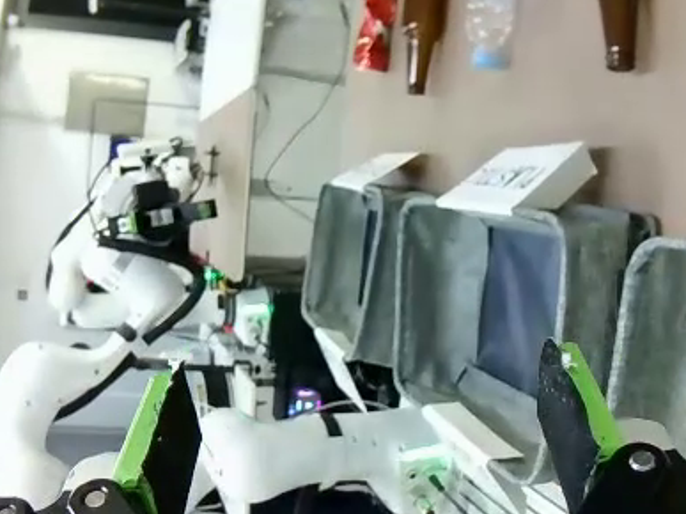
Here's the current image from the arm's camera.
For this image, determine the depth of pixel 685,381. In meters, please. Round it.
0.41 meters

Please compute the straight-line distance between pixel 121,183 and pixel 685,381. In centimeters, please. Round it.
77 centimeters

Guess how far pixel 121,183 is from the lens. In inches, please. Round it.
35 inches

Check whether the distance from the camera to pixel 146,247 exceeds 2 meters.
nope

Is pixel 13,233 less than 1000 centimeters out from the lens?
yep

